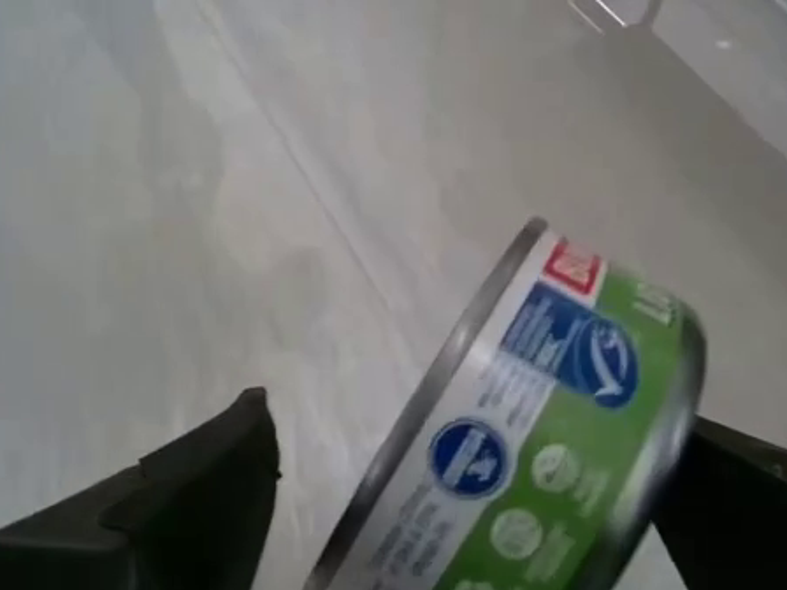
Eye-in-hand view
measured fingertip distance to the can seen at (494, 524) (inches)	1.3
